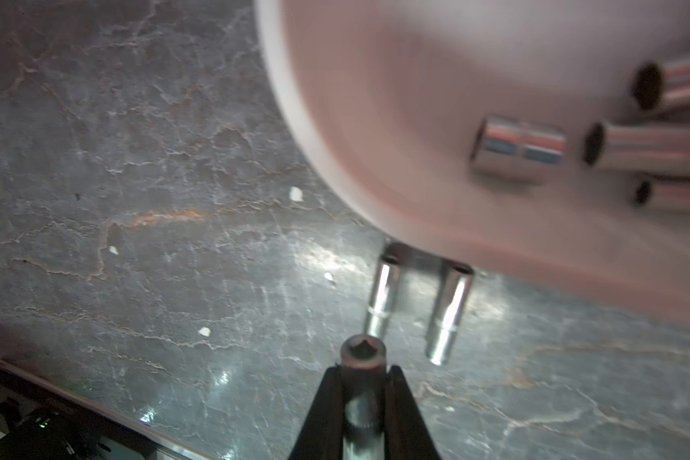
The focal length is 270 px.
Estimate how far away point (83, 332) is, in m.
0.214
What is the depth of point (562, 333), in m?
0.124
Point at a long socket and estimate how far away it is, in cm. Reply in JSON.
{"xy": [663, 149], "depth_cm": 8.4}
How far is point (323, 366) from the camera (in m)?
0.164
